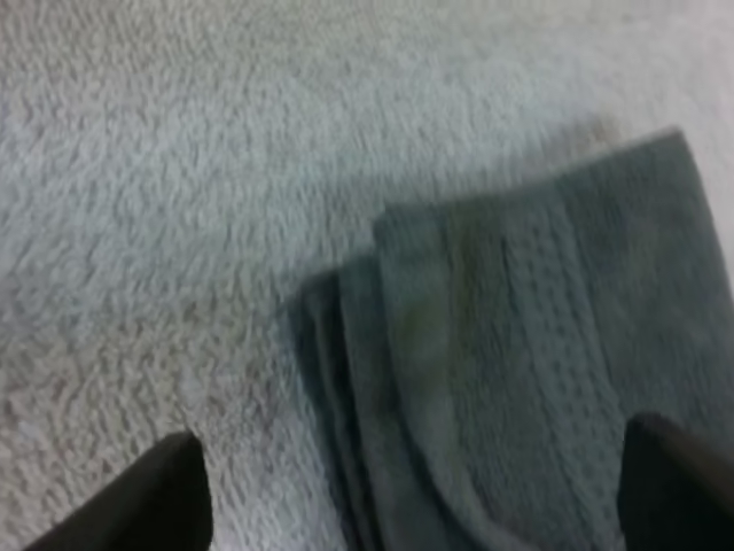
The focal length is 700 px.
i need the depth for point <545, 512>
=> 7.3 inches
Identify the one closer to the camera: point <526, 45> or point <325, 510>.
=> point <325, 510>
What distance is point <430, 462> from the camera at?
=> 6.8 inches
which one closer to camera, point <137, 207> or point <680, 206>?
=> point <137, 207>
